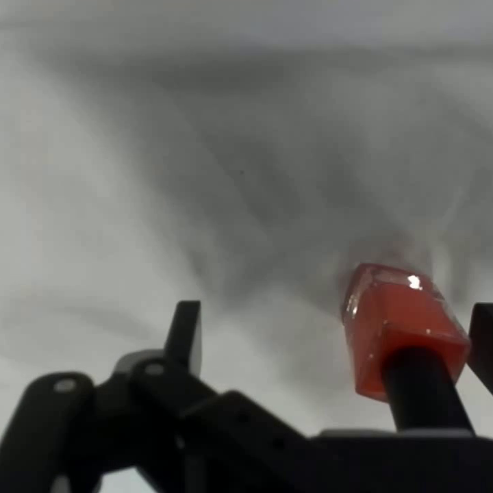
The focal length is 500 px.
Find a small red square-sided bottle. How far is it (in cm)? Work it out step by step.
Pixel: (399, 315)
Endpoints: (346, 337), (454, 316)
Apparent size = sqrt((454 - 346)**2 + (337 - 316)**2) = 110 px
Actual size ~ 3.4 cm
Distance = focal length * actual size / apparent size = 500 * 3.4 / 110 = 15.5 cm
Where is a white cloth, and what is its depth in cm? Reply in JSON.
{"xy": [89, 161], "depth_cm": 17.4}
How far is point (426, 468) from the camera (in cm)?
8.7
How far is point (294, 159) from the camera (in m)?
0.17
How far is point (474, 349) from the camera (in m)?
0.16
